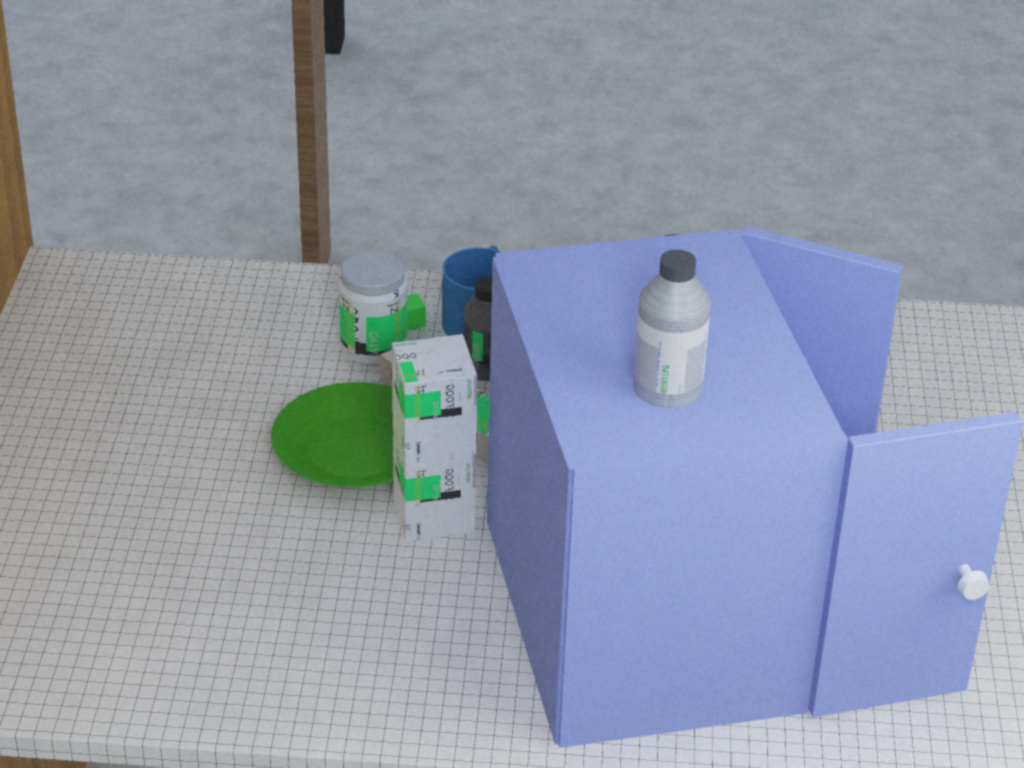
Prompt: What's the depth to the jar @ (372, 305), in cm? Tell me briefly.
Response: About 242 centimeters from the camera.

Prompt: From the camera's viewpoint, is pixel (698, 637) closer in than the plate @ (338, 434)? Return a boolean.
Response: True

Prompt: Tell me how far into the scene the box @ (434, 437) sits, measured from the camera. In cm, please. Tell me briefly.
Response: 217 centimeters.

